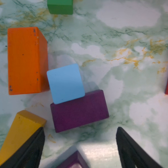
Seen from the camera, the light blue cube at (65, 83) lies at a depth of nine centimetres.
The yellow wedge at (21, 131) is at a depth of ten centimetres.
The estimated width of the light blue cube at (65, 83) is three centimetres.
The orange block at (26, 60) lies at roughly nine centimetres from the camera.
